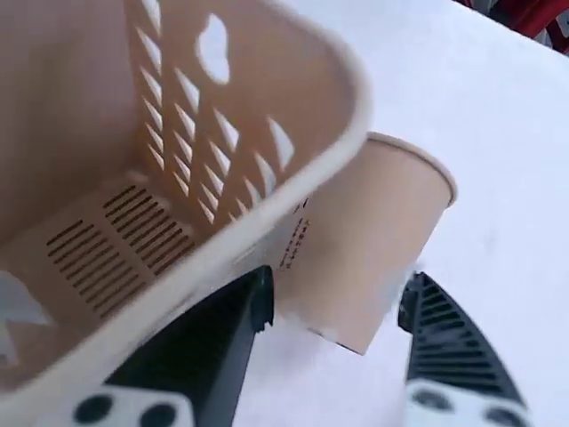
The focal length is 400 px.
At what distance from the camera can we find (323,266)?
16.6cm

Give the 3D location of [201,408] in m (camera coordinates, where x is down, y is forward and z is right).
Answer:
(0.037, 0.077, -0.017)

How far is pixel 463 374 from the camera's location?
84 millimetres

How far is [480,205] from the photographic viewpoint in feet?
0.821

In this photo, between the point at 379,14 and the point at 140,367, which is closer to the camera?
the point at 140,367

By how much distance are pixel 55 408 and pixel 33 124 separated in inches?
5.26

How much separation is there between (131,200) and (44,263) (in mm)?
49

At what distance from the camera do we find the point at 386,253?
16.7cm

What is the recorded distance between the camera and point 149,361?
0.287 feet

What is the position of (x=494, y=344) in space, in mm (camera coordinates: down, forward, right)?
(73, 225, 113)

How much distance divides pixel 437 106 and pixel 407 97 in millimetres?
22

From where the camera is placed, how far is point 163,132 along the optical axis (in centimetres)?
19.4

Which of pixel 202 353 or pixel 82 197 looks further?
pixel 82 197

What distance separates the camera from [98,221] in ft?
0.661

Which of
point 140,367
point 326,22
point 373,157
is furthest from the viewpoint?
point 326,22

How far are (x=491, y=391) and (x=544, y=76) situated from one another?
0.987 feet

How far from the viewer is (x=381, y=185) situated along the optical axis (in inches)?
6.50

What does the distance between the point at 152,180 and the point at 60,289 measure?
6.8 centimetres

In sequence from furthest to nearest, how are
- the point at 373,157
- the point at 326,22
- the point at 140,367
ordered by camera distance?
the point at 326,22
the point at 373,157
the point at 140,367

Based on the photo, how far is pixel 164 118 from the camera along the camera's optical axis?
18.5cm

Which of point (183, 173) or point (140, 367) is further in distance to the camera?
point (183, 173)

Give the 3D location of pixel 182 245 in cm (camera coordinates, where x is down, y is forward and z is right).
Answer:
(1.7, 20.7, -5.7)
